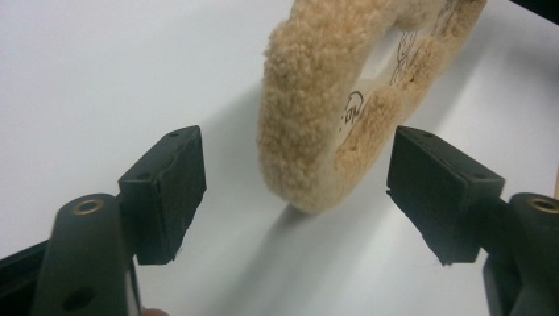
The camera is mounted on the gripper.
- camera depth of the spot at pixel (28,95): 7.7 inches.
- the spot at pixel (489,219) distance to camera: 3.0 inches.
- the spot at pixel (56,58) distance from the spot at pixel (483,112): 15.1 inches.
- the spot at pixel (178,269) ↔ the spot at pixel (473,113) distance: 11.6 inches.
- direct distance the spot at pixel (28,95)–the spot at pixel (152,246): 7.7 inches.
